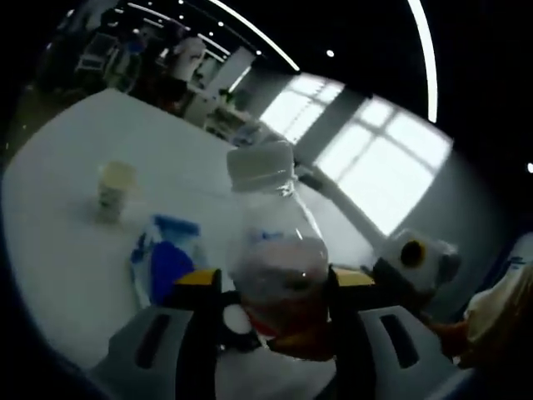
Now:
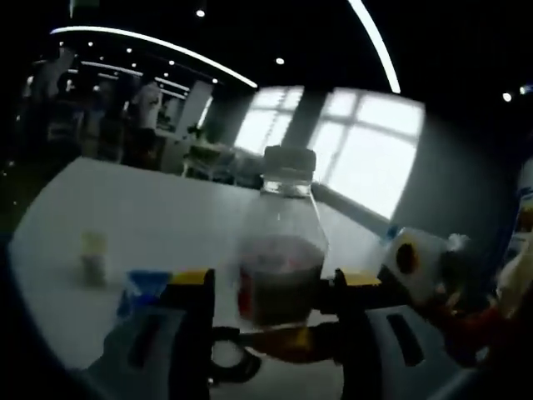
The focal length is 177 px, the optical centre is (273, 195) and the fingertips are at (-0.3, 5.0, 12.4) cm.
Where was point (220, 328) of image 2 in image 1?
[228, 293]
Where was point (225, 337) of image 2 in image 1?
[233, 302]
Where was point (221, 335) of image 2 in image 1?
[229, 300]
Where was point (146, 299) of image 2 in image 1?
[166, 248]
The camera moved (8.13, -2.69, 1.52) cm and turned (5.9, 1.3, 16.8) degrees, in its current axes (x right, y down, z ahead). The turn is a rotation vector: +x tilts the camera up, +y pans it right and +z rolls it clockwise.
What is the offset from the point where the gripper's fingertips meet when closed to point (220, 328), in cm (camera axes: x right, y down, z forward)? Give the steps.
In image 1: (228, 293)
Lens distortion: too large to triangulate
Depth ≈ 24.3 cm
Right of the camera ≈ -9.7 cm
Down from the camera ≈ 24.3 cm
Offset = (right, down, depth) − fingertips = (-9.7, 24.3, 24.3) − (-0.3, 5.0, 12.4) = (-9.4, 19.3, 11.9) cm
Between the fingers? no
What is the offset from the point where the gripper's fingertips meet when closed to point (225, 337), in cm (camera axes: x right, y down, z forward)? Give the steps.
In image 1: (233, 302)
Lens distortion: too large to triangulate
Depth ≈ 22.9 cm
Right of the camera ≈ -8.6 cm
Down from the camera ≈ 25.3 cm
Offset = (right, down, depth) − fingertips = (-8.6, 25.3, 22.9) − (-0.3, 5.0, 12.4) = (-8.3, 20.3, 10.5) cm
Between the fingers? no
